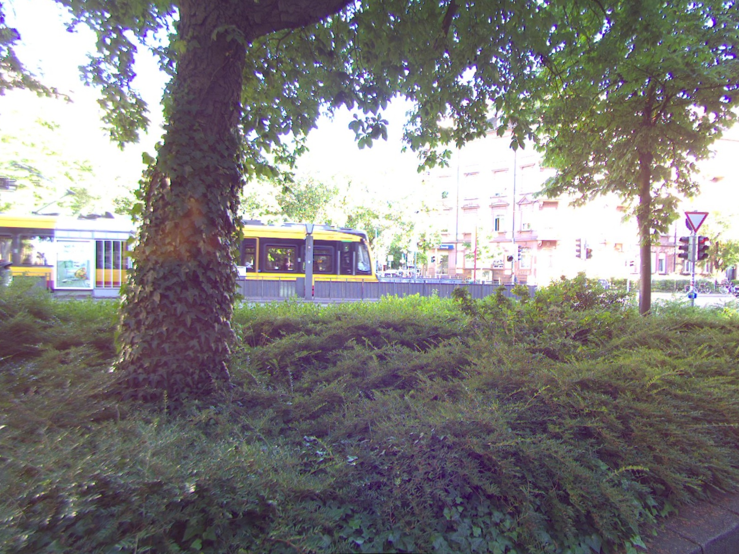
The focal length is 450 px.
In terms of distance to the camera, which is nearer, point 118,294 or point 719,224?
point 118,294

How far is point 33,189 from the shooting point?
35617mm

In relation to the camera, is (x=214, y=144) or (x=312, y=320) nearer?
(x=214, y=144)

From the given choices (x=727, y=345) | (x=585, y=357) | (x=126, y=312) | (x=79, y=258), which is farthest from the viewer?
(x=79, y=258)

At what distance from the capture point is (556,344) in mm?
4824

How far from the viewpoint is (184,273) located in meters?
3.40

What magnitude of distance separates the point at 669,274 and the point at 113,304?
1907 inches

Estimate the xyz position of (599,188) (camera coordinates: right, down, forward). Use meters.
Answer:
(4.31, -1.59, 8.39)

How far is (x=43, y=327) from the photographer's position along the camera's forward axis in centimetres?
494

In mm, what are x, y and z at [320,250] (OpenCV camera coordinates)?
(-2328, -1189, 21876)

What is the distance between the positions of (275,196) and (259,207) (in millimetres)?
2662

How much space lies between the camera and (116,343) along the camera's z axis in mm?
3421

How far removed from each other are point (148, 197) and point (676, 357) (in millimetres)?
4720

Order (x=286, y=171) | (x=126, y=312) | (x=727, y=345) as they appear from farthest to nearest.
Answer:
(x=286, y=171), (x=727, y=345), (x=126, y=312)

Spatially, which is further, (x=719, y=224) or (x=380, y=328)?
(x=719, y=224)

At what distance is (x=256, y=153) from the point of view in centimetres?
415

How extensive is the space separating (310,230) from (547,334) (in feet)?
57.5

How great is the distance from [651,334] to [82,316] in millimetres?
7160

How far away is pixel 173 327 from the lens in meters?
3.34

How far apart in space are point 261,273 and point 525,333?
17.3 m

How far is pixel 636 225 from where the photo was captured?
949 cm

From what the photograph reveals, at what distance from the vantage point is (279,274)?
70.4 ft

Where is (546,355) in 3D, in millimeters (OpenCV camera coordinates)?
(1914, 813, 4840)
